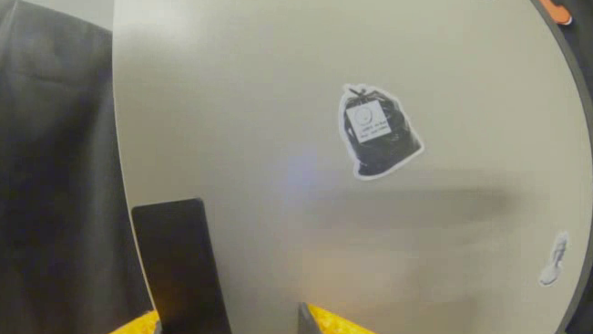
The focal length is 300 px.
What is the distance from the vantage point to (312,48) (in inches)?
6.83

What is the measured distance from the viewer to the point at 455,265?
0.164 metres

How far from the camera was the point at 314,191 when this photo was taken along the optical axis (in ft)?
0.536

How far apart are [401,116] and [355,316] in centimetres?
13.9

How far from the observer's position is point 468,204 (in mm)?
168

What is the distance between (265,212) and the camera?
16.0 centimetres

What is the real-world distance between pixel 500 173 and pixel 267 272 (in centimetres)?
17.2

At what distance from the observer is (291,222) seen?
0.160 meters

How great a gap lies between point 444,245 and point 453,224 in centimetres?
1.6

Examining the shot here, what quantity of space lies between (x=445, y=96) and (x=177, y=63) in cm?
17.3

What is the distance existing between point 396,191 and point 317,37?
0.118m

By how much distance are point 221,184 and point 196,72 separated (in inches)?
3.17

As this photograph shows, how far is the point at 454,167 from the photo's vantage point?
17.0 centimetres

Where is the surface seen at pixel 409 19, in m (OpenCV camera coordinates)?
(0.085, -0.122, 0.181)

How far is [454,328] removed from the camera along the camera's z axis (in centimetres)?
15.9

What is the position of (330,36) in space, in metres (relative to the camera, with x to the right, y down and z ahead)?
(0.024, -0.096, 0.175)

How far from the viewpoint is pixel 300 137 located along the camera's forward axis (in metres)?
0.166

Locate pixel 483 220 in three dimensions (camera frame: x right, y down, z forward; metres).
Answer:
(0.126, 0.037, 0.168)
